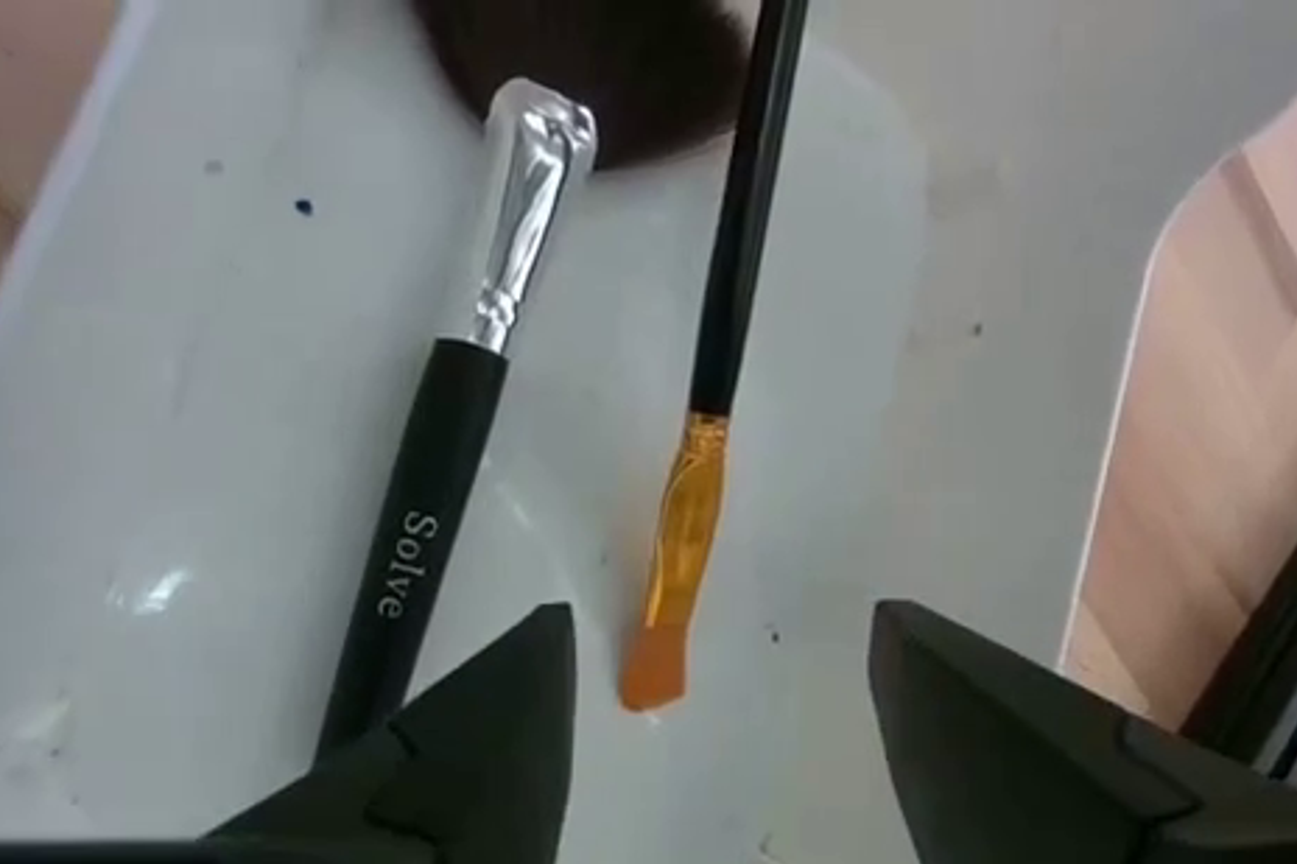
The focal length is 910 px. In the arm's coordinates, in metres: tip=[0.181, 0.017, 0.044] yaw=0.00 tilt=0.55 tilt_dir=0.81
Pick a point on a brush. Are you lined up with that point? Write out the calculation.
Brush: pixel (652, 683)
Going straight down, the gripper lands at: (594, 609)
Gap right in the picture ≈ 0.011 m
Gap up in the picture ≈ -0.014 m
Picture right, in the arm's axes = (cos(yaw), sin(yaw)) = (cos(0.00), sin(0.00)) = (1.000, 0.000)
Picture up, in the arm's axes = (-sin(yaw), cos(yaw)) = (0.000, 1.000)
Move = gap right · picture right + gap up · picture up = 0.011 · (1.000, 0.000) + (-0.014) · (0.000, 1.000) = (0.011, -0.014) m
Target = tip + move = (0.181, 0.017) + (0.011, -0.014) = (0.192, 0.003) m
Distance to move = √(0.011² + (-0.014)²) = 0.018 m
Lined up (within 0.02 m)? 0.018 < 0.02, so yes
